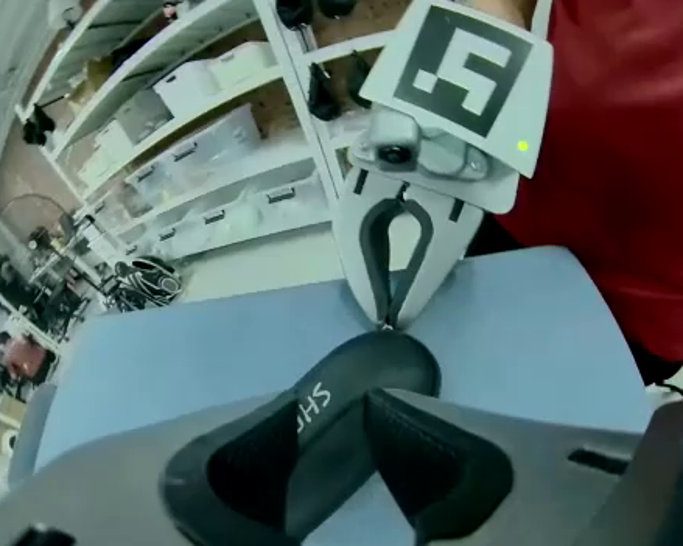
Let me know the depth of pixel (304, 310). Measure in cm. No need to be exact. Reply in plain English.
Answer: The z-distance from the camera to pixel (304, 310) is 23 centimetres.
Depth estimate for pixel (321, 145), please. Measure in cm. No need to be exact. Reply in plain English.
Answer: The distance between the lens and pixel (321, 145) is 116 centimetres.
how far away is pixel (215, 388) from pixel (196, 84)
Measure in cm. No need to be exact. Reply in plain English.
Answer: The real-world distance between pixel (196, 84) and pixel (215, 388) is approximately 144 centimetres.
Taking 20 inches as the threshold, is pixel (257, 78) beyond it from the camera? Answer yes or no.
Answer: yes
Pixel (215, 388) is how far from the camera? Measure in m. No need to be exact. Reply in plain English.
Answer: Along the camera's viewing axis, pixel (215, 388) is 0.20 metres out.
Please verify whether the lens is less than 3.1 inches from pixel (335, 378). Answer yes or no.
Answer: no
